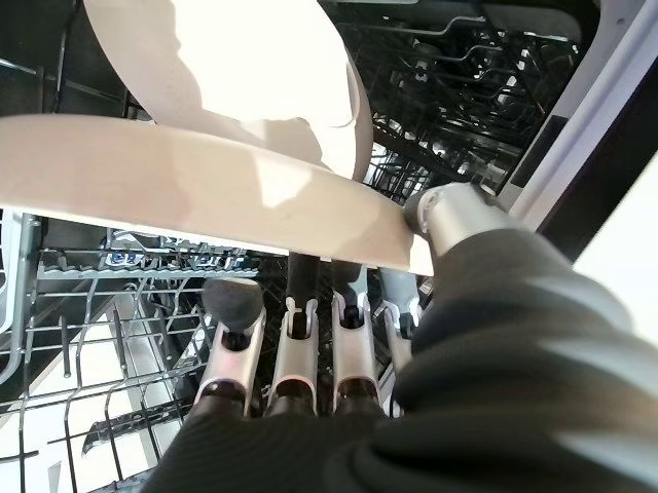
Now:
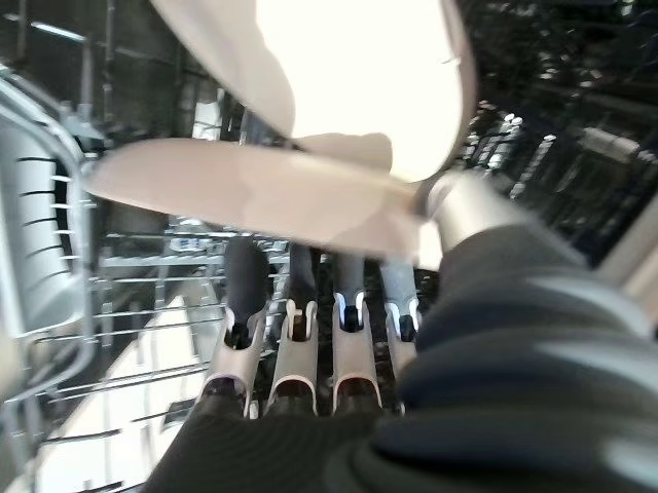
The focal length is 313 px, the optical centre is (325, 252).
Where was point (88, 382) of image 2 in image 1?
[5, 400]
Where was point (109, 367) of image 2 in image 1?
[30, 384]
